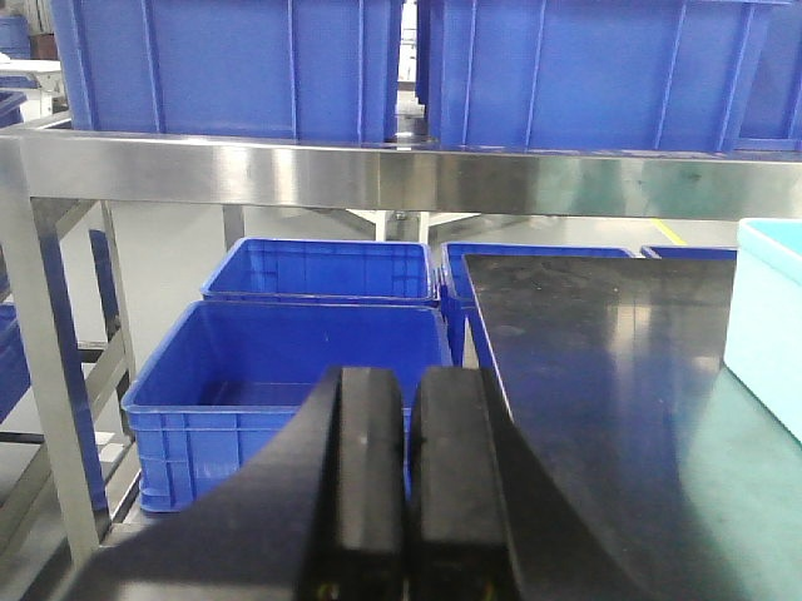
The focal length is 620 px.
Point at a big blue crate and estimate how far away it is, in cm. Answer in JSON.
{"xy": [302, 69], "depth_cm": 60.8}
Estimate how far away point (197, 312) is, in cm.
102.6
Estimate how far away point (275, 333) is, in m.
1.063
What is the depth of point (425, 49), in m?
0.733
